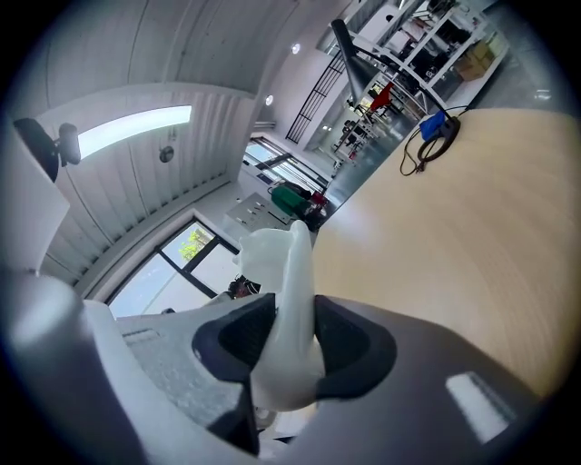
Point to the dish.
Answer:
(290, 262)

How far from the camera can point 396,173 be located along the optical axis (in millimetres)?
482

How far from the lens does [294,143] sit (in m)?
5.375

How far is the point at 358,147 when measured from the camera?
450.4 cm

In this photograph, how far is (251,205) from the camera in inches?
91.08

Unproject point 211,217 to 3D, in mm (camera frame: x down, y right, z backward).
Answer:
(-187, -1524, -2299)

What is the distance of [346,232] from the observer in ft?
2.069

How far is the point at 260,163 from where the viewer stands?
448.3cm

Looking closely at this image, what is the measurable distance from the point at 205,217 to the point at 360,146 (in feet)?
17.893

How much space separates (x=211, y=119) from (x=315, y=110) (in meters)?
4.716

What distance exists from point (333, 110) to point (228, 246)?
6240 millimetres

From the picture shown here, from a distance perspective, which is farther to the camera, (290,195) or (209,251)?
(290,195)

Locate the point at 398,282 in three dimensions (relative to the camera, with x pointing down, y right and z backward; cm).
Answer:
(11.6, 22.0, -23.8)

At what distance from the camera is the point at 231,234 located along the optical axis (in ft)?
7.267

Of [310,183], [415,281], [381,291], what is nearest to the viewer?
[415,281]

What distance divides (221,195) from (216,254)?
1.259 meters

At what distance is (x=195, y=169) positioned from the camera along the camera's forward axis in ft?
6.691

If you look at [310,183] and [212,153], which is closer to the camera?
[212,153]
